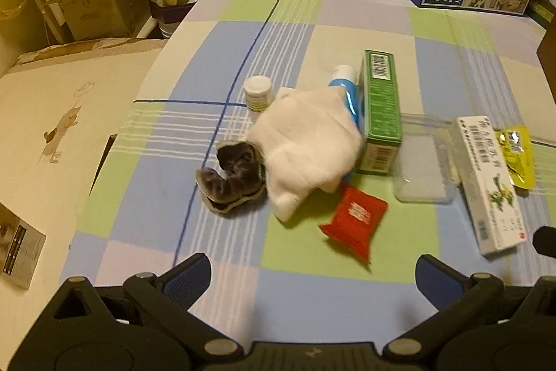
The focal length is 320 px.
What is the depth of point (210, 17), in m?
0.425
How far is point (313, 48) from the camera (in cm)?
38.5
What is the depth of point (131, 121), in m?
0.319
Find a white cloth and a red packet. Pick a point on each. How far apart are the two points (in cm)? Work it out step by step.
White cloth: pixel (308, 138), depth: about 23.8 cm
Red packet: pixel (359, 212), depth: about 24.0 cm
Difference in the image plane: about 6.9 cm
Depth difference = 24.0 - 23.8 = 0.2 cm
Distance = sqrt(difference in the image plane^2 + depth difference^2) = sqrt(6.9^2 + 0.2^2) = 6.9 cm
